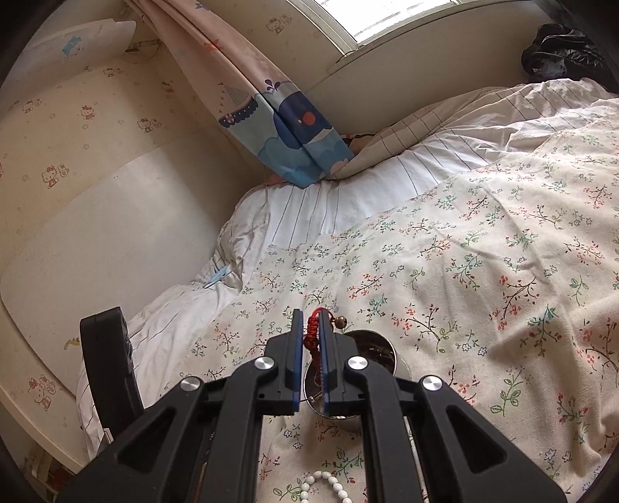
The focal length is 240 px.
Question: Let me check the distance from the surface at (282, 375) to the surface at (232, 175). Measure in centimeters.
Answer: 123.2 cm.

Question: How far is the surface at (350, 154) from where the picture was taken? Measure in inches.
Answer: 33.2 in.

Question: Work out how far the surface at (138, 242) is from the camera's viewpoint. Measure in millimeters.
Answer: 699 mm.

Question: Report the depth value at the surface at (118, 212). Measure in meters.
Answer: 0.650 m.

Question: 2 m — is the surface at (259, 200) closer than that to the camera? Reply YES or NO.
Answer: YES.

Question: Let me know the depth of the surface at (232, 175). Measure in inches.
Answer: 44.9 in.

